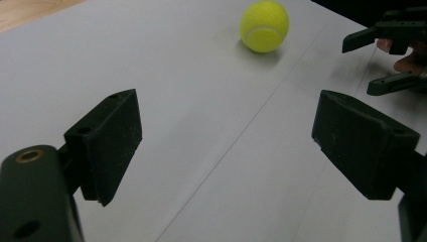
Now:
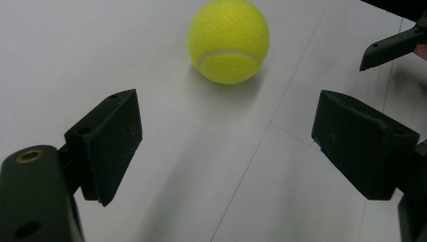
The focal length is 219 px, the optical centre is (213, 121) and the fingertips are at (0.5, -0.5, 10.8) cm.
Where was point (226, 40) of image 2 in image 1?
[265, 20]
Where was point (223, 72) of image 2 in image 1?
[260, 40]
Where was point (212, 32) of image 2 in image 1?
[257, 15]
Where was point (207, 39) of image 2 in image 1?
[254, 19]
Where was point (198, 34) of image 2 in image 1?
[249, 17]
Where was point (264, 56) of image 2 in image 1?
[285, 35]
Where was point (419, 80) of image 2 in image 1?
[387, 70]
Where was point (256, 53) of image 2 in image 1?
[281, 31]
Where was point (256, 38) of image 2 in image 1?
[281, 22]
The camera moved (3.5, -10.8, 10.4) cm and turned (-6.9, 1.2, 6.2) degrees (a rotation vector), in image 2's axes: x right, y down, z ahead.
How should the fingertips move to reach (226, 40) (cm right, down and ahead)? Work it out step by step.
In image 1: (265, 20)
Lens distortion: small
Corrected for the turn = (265, 20) rotated by (6.9, -1.2, -6.2) degrees = (250, -19)
Disparity in y = -19 - 40 = -59 px
Pixels from centre = -19 - 121 = -140 px
Depth = (focal length * move down - pixels from centre * move ahead) / disparity = (219 * (-10.8) - (-140) * 10.4) / (-59) = (-2365.2 - (-1456)) / (-59) = -909.2 / (-59) = 15.4 cm
Right of the camera = (x - centre x) * depth / focal length = (226 - 213) * 15.4 / 219 = 0.9 cm
Down from the camera = (y - centre y) * depth / focal length = (40 - 121) * 15.4 / 219 = -5.7 cm
Offset = (right, down, depth) - fingertips = (0.9, -5.7, 15.4) - (0.5, -0.5, 10.8) = (0.4, -5.2, 4.6) cm
Is that point where the fingertips would close? no
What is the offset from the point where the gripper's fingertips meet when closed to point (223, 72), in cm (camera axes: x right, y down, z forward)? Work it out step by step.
In image 1: (260, 40)
Lens distortion: small
Corrected for the turn = (260, 40) rotated by (6.9, -1.2, -6.2) degrees = (247, 4)
Disparity in y = 4 - 72 = -68 px
Pixels from centre = 4 - 121 = -117 px
Depth = (focal length * move down - pixels from centre * move ahead) / disparity = (219 * (-10.8) - (-117) * 10.4) / (-68) = (-2365.2 - (-1216.8)) / (-68) = -1148.4 / (-68) = 16.9 cm
Right of the camera = (x - centre x) * depth / focal length = (223 - 213) * 16.9 / 219 = 0.8 cm
Down from the camera = (y - centre y) * depth / focal length = (72 - 121) * 16.9 / 219 = -3.8 cm
Offset = (right, down, depth) - fingertips = (0.8, -3.8, 16.9) - (0.5, -0.5, 10.8) = (0.3, -3.3, 6.1) cm
Is that point where the fingertips would close? no
